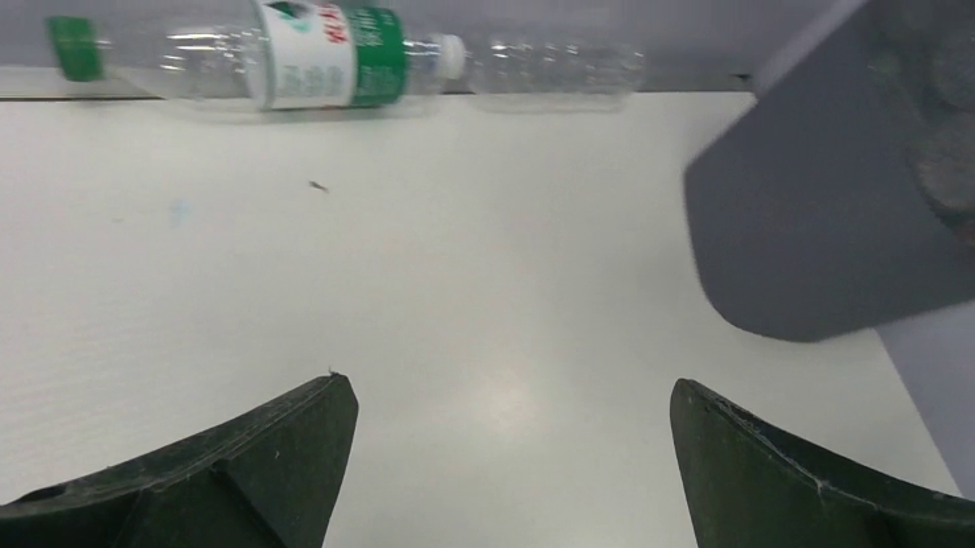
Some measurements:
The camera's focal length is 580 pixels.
The axial distance from the jaws to the bottle seen at [266, 53] is 25.9cm.
To bring the tool in line with the bottle seen at [266, 53], nudge it left.
